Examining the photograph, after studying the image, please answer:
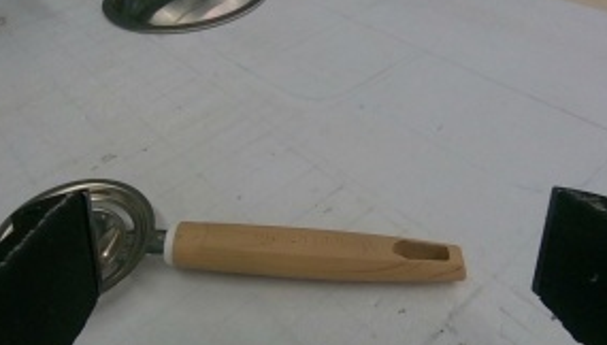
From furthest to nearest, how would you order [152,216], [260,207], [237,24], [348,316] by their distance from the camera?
[237,24] → [260,207] → [152,216] → [348,316]

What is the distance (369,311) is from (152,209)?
10.5cm

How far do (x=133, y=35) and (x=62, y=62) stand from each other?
57mm

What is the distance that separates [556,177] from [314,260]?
0.134 meters

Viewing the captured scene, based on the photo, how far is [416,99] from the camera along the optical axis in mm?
285

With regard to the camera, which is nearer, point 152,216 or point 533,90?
point 152,216

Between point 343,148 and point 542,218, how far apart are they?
0.327 feet

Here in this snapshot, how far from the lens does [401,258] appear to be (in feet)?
0.613

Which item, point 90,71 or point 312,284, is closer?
point 312,284

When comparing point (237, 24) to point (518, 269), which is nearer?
point (518, 269)

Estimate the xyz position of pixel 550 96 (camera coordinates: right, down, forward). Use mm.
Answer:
(143, -44, 282)

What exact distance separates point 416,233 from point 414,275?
0.096 feet

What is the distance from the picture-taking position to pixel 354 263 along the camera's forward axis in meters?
0.185

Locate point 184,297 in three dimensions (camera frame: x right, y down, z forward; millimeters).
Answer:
(-50, 52, 189)

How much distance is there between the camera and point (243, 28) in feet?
1.163

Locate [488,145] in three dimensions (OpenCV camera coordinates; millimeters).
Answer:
(97, -14, 254)

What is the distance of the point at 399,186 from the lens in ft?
0.768

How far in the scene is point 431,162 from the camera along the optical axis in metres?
0.245

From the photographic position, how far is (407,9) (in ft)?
1.202

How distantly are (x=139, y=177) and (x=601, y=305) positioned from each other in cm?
21.3

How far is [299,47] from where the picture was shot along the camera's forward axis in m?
0.332

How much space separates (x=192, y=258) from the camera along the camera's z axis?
0.610 feet

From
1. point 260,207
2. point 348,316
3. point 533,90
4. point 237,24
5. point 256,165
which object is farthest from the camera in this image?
point 237,24
